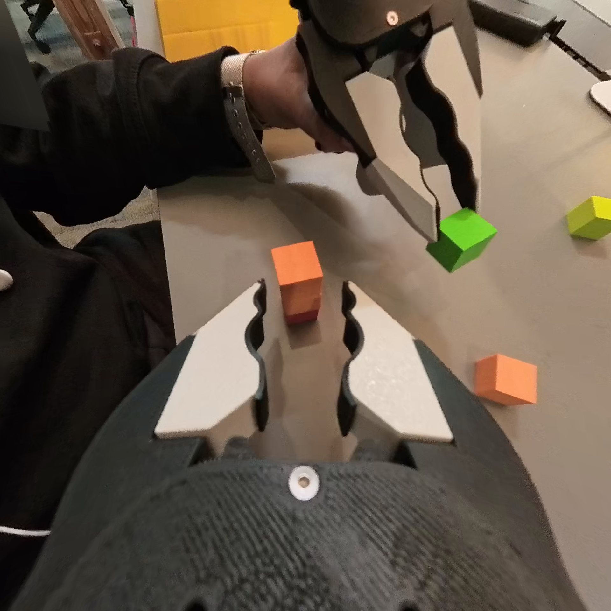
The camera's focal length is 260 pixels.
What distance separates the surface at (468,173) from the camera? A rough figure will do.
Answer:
roughly 15 cm
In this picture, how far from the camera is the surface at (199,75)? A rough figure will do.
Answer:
roughly 20 cm
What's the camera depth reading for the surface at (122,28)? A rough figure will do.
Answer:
roughly 171 cm
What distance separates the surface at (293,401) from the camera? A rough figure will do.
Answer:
roughly 19 cm
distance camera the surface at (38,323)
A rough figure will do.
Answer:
roughly 17 cm
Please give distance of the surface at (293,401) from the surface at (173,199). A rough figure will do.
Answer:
roughly 23 cm
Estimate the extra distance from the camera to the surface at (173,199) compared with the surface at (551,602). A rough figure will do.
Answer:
roughly 22 cm
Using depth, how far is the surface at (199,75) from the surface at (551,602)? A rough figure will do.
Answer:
roughly 31 cm
